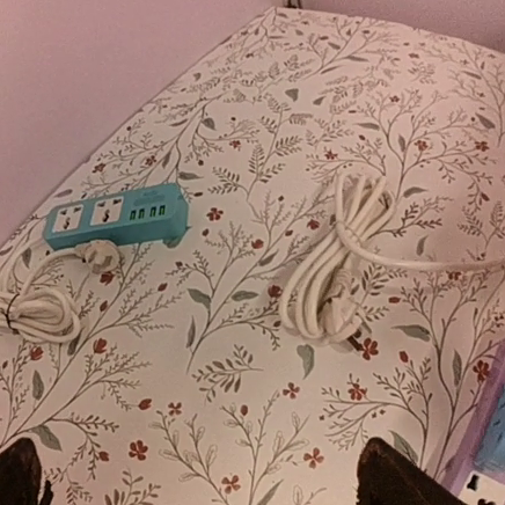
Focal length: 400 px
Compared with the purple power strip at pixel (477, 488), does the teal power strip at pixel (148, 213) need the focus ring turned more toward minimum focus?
no
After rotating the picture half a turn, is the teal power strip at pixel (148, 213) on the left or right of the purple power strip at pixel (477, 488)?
right
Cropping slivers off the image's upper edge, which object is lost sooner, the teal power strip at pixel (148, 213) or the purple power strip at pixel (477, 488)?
the teal power strip
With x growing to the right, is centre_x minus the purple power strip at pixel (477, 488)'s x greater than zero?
no
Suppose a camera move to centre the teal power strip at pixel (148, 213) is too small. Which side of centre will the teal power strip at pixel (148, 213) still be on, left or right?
left
